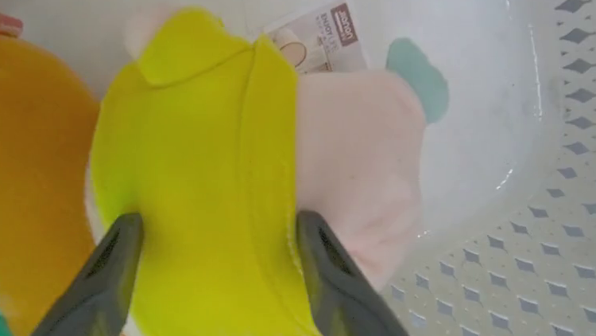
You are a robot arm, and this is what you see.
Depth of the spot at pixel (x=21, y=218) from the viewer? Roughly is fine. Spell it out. Ten centimetres.
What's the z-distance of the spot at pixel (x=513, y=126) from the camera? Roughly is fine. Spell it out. Twenty centimetres.
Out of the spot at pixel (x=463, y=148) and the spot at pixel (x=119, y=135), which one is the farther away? The spot at pixel (x=463, y=148).
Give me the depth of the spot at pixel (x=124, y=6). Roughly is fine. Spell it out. Sixteen centimetres.
